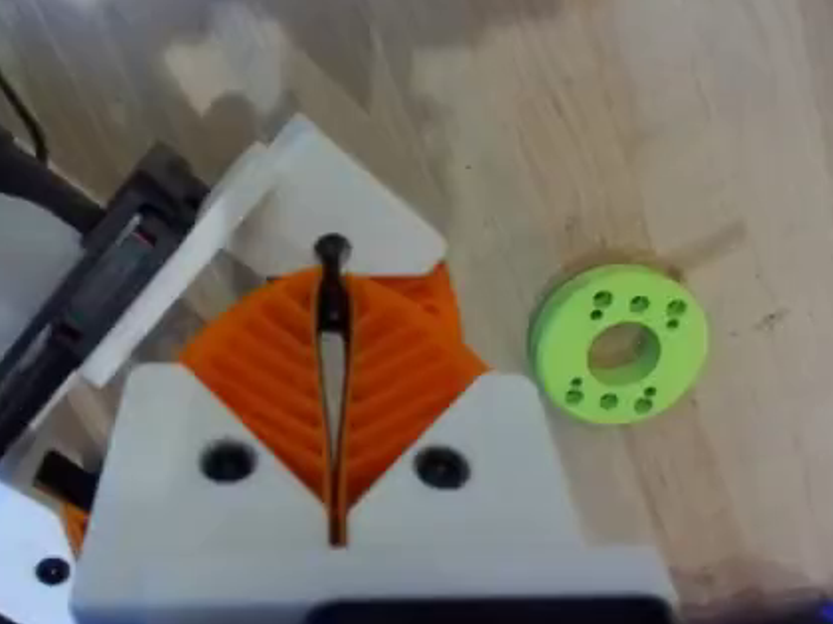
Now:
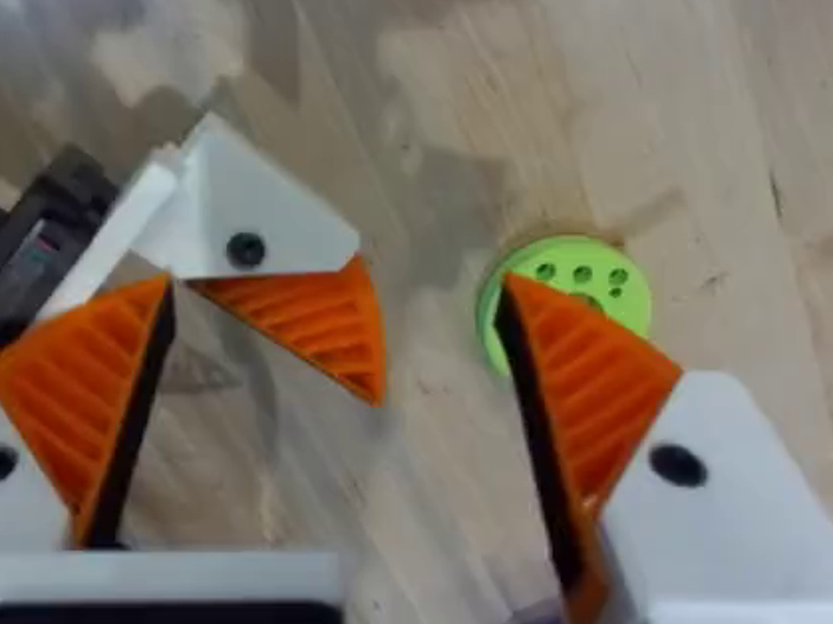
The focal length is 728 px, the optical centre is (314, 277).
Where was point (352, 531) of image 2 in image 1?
hidden
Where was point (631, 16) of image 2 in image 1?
[703, 48]
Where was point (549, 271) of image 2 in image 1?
[606, 299]
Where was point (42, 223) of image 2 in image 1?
[139, 216]
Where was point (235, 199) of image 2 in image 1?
[325, 201]
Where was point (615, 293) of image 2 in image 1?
[672, 324]
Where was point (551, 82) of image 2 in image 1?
[618, 110]
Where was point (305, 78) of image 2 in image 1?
[373, 94]
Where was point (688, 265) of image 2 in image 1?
[747, 300]
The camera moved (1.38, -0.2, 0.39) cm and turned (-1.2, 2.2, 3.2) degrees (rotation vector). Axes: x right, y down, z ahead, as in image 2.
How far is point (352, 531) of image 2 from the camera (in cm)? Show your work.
Match in image 1: hidden, so can't triangulate
Estimated depth ≈ 44.0 cm
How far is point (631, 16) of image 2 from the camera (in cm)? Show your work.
Match in image 1: (703, 48)
Lens distortion: small
With the camera's turn undone = (703, 48) rotated by (1.2, -2.2, -3.2) degrees = (657, 15)
Disparity in x = 657 − 631 = 26 px
Pixels from centre = 657 − 314 = 343 px
Depth = (focal length × move right − pixels from centre × move ahead) ÷ disparity = (728 × 1.38 − 343 × 0.39) ÷ 26 = (1004.64 − 133.77) ÷ 26 = 870.87 ÷ 26 = 33.5 cm
